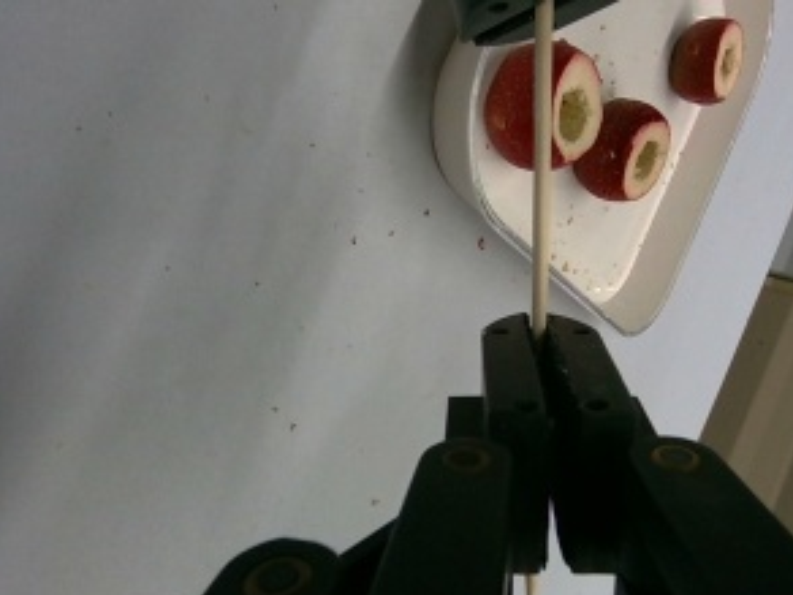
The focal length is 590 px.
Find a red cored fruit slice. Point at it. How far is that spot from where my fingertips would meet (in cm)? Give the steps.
Where the fingertips would meet: at (531, 360), depth ≈ 11.2 cm
Red cored fruit slice: at (620, 169), depth ≈ 17.5 cm
Forward = object depth − fingertip depth = 17.5 − 11.2 = 6.3 cm
Right of the fingertips ≈ 3.1 cm
Down from the fingertips ≈ -5.3 cm
Distance = √(forward² + right² + down²) = √(6.3² + 3.1² + (-5.3)²) = 8.8 cm
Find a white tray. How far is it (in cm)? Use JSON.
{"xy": [620, 243], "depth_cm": 23.1}
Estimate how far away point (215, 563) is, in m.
0.132
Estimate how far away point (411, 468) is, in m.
0.177
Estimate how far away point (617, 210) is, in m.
0.220
